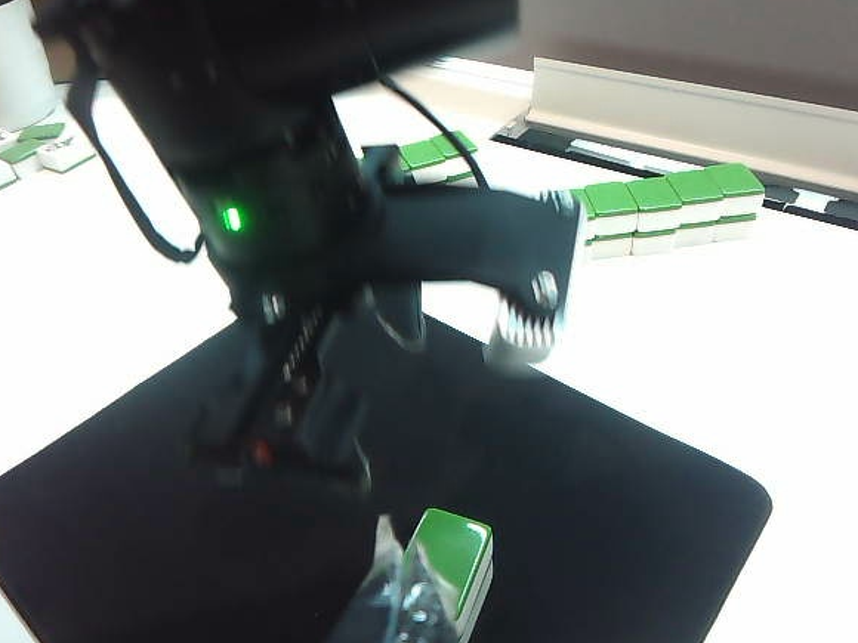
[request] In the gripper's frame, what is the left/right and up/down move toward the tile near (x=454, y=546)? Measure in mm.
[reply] 1 to the right, then 172 down
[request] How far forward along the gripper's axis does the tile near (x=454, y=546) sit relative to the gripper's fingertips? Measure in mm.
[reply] 133
